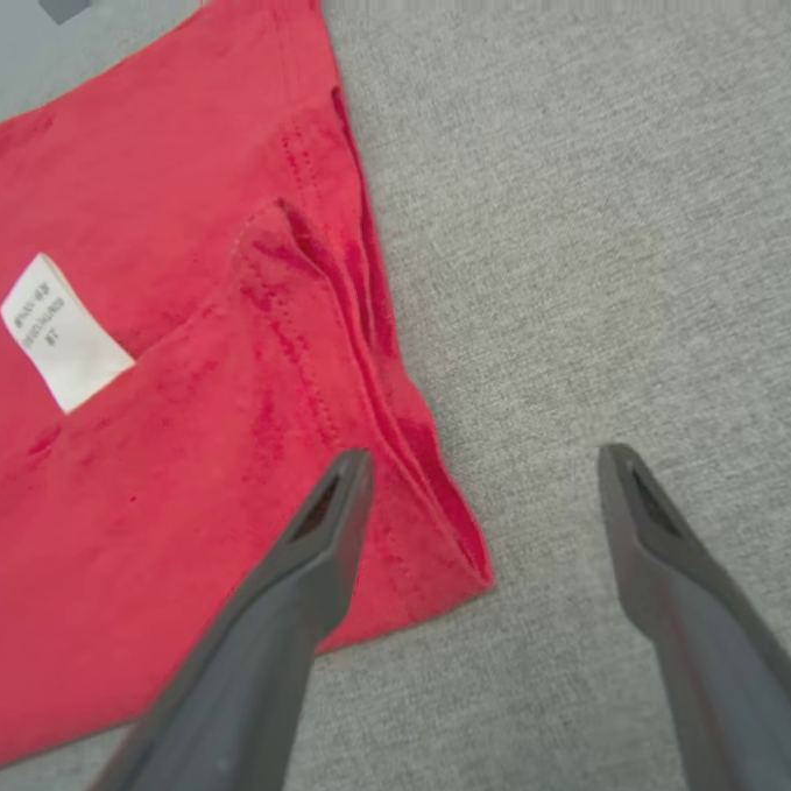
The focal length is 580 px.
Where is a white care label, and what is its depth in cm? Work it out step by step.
Position in the image: (68, 345)
Endpoints: (15, 284), (100, 388)
Apparent span = √((100 - 15)² + (388 - 284)²) = 134 px
Physical span ≈ 3.2 cm
Distance = focal length × physical span / apparent span = 580 × 3.2 / 134 = 13.9 cm
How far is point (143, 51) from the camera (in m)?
0.226
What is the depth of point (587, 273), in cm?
13.4
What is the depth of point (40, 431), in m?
0.162
